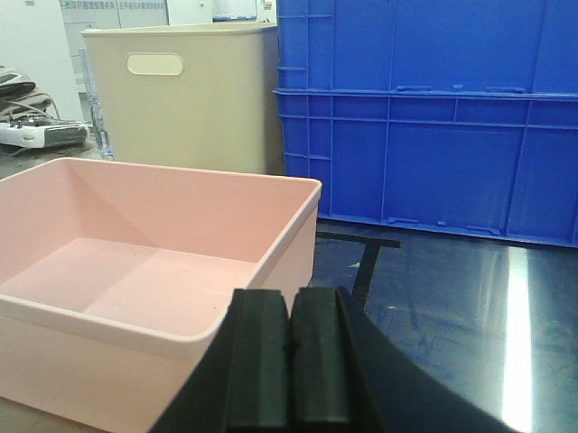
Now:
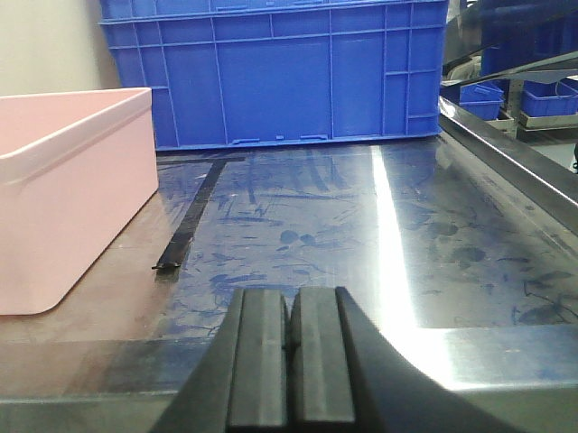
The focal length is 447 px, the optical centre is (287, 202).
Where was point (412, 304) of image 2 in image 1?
out of view
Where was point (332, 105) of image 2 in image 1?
[512, 201]
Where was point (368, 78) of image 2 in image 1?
[564, 177]
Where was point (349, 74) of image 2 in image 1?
[541, 170]
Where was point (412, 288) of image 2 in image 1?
out of view
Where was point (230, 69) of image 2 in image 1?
[399, 149]
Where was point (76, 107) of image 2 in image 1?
[247, 188]
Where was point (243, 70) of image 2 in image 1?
[413, 151]
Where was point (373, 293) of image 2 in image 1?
out of view
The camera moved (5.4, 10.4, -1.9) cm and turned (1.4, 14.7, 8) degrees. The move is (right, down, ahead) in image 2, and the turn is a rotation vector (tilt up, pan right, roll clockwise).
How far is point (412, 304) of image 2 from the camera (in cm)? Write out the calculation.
In image 1: out of view, so can't triangulate
Depth by eye ≈ 26.1 cm
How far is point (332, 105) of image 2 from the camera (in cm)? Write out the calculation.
In image 1: (512, 201)
Lens distortion: small
With the camera's turn undone = (512, 201) rotated by (-1.4, -14.7, -8) degrees = (381, 191)
Parallax in y = 191 − 105 = 86 px
Pixels from centre = 191 − 202 = -11 px
Depth = (focal length × move down − pixels from centre × move ahead) ÷ parallax = (447 × 10.4 − (-11) × (-1.9)) ÷ 86 = (4648.8 − 20.9) ÷ 86 = 4627.9 ÷ 86 = 53.8 cm
